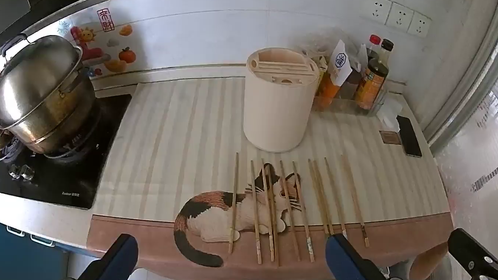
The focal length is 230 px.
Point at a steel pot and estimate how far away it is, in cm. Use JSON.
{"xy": [43, 97], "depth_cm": 34.2}
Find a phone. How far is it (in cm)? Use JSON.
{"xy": [410, 144], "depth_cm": 51.6}
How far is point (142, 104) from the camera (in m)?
0.625
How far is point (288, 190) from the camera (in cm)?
47.7
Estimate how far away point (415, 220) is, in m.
0.414
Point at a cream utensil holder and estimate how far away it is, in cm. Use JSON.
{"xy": [281, 77], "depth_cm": 37.3}
